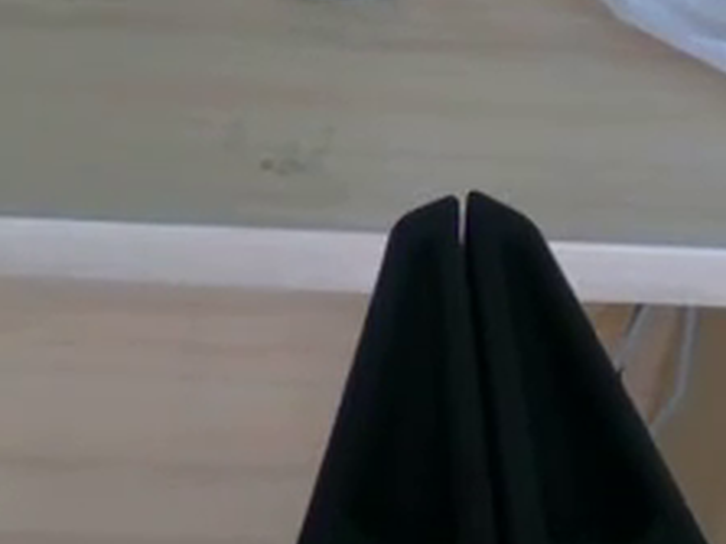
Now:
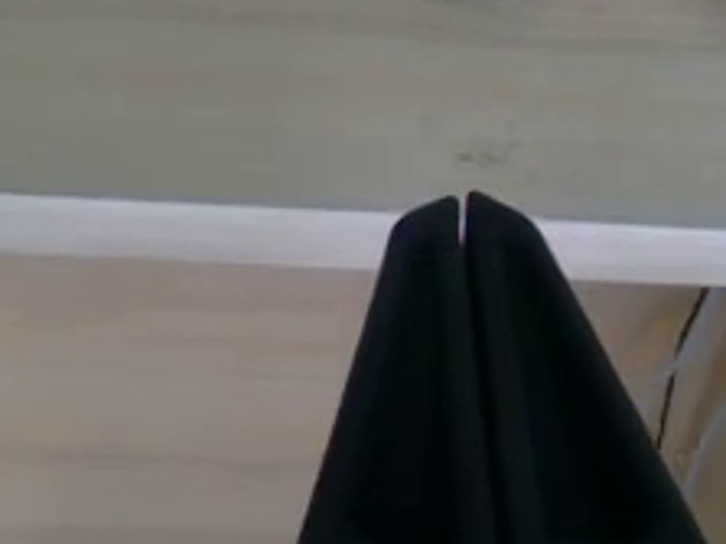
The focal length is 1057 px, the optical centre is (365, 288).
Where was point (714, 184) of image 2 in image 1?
[530, 192]
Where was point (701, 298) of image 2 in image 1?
[642, 298]
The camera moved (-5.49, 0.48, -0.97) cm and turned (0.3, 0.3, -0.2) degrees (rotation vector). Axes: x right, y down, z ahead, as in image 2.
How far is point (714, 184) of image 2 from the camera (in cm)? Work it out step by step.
In image 1: (530, 192)
Lens distortion: small
With the camera's turn undone = (530, 192) rotated by (-0.3, -0.3, 0.2) degrees = (525, 198)
Parallax in x = 525 - 714 = -189 px
Pixels from centre = 525 - 365 = 160 px
Depth = (focal length · move right - pixels from centre · move ahead) / parallax = (1057 · (-5.49) - 160 · (-0.97)) / (-189) = (-5802.93 - (-155.2)) / (-189) = -5647.73 / (-189) = 29.9 cm
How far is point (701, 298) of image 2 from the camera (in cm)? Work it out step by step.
In image 1: (642, 298)
Lens distortion: small
With the camera's turn undone = (642, 298) rotated by (-0.3, -0.3, 0.2) degrees = (636, 304)
Parallax in x = 636 - 701 = -65 px
Pixels from centre = 636 - 365 = 271 px
Depth = (focal length · move right - pixels from centre · move ahead) / parallax = (1057 · (-5.49) - 271 · (-0.97)) / (-65) = (-5802.93 - (-262.87)) / (-65) = -5540.06 / (-65) = 85.2 cm
